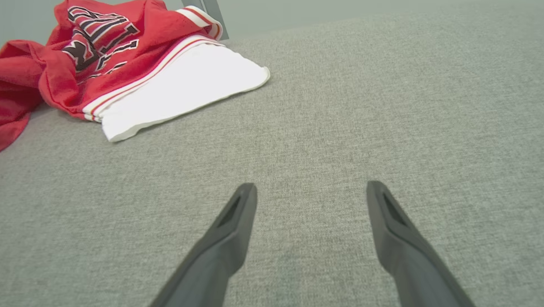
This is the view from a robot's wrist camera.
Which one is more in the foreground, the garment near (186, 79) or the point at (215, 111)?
The point at (215, 111).
